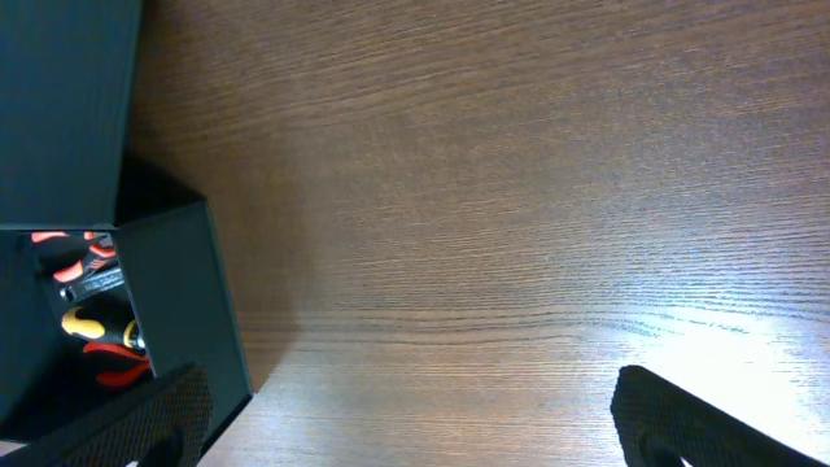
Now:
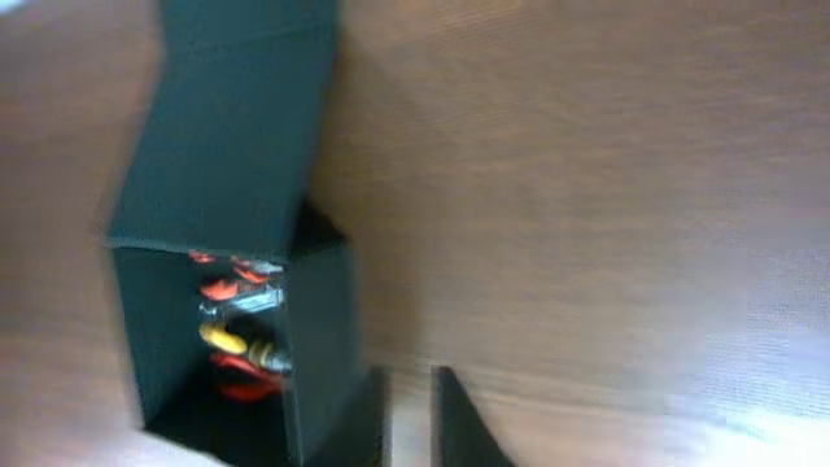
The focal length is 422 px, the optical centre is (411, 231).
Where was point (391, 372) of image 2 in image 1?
[287, 332]
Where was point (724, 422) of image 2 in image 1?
[601, 323]
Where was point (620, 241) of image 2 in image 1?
[496, 163]
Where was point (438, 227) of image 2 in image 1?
[314, 170]
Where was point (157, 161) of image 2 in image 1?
out of view
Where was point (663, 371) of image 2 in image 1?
[546, 286]
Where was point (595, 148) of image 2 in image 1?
[463, 66]
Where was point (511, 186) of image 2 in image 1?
[383, 115]
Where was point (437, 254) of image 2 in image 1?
[317, 199]
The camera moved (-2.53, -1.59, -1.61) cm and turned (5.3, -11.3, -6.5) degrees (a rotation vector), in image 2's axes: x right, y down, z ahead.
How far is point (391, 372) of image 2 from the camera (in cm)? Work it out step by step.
Same point in image 1: (287, 332)
Lens distortion: small
With the camera's turn undone = (287, 332) rotated by (-5.3, 11.3, 6.5) degrees = (359, 359)
Parallax in x = 359 - 391 = -32 px
Pixels from centre = 359 - 411 = -52 px
Depth = (focal length * move right - pixels from centre * move ahead) / parallax = (422 * (-2.53) - (-52) * (-1.61)) / (-32) = (-1067.66 - 83.72) / (-32) = -1151.38 / (-32) = 36.0 cm
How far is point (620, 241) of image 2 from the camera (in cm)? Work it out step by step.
Same point in image 1: (496, 163)
Lens distortion: small
With the camera's turn undone = (496, 163) rotated by (-5.3, 11.3, 6.5) degrees = (591, 215)
Parallax in x = 591 - 620 = -29 px
Pixels from centre = 591 - 411 = 180 px
Depth = (focal length * move right - pixels from centre * move ahead) / parallax = (422 * (-2.53) - 180 * (-1.61)) / (-29) = (-1067.66 - (-289.8)) / (-29) = -777.86 / (-29) = 26.8 cm
